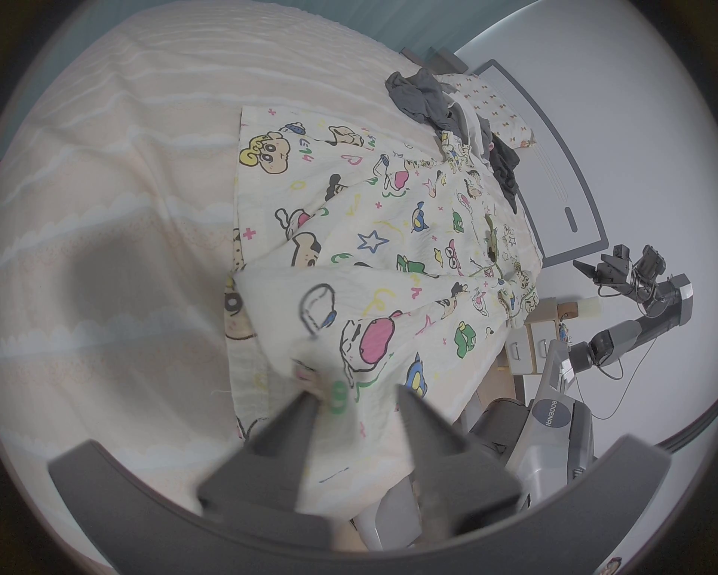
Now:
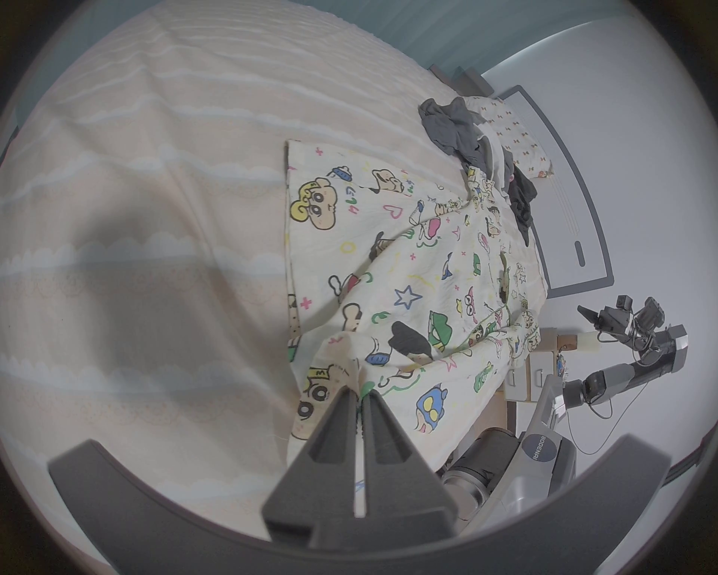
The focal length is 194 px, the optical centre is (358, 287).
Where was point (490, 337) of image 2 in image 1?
[480, 290]
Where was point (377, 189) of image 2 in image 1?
[334, 141]
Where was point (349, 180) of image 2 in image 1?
[303, 133]
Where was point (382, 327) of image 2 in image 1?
[343, 266]
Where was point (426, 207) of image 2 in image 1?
[392, 162]
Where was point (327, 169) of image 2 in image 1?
[279, 124]
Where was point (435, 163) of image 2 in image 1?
[403, 128]
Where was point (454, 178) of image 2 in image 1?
[427, 143]
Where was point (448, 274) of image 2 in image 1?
[424, 227]
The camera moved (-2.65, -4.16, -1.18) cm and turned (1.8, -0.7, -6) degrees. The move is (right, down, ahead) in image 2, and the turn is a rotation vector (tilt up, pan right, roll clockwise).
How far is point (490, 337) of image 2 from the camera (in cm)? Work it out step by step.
Same point in image 1: (480, 290)
Lens distortion: too large to triangulate
Depth ≈ 23.9 cm
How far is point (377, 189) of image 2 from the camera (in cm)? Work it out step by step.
Same point in image 1: (334, 141)
Lens distortion: too large to triangulate
Depth ≈ 18.7 cm
